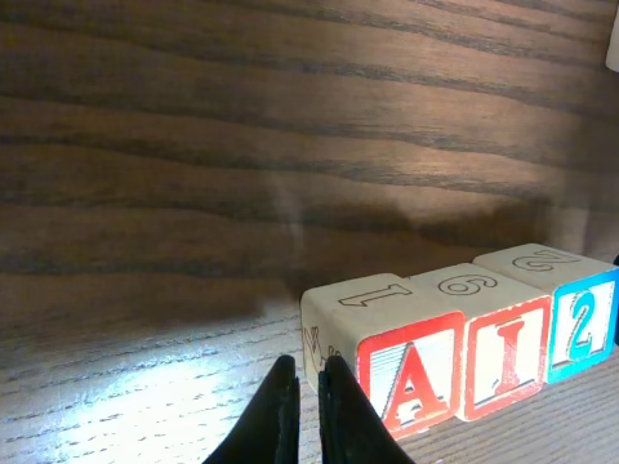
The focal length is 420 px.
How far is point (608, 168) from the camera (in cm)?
15.6
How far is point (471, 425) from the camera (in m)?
0.155
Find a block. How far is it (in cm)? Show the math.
Location: (579, 279)
Opposite edges: (534, 244), (604, 358)
Apparent size = sqrt((604 - 534)^2 + (358 - 244)^2) = 134 px
Actual size: about 4.0 cm
Distance from the camera = focal length * actual size / apparent size = 420 * 4.0 / 134 = 12.5 cm
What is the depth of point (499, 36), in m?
0.122
